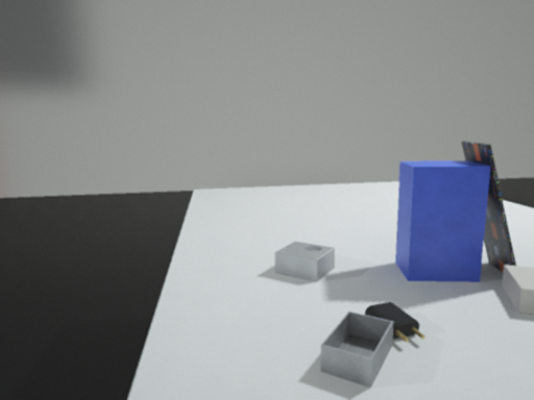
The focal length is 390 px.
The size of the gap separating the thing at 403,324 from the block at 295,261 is 11.5 cm.
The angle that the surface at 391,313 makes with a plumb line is 90 degrees.
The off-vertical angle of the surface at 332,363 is 0 degrees.
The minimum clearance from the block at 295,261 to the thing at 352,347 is 13.9 cm.
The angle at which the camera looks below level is 11 degrees.
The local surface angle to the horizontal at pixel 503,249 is 74 degrees.
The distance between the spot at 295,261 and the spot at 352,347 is 18.9 cm.
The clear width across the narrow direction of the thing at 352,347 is 4.2 cm.
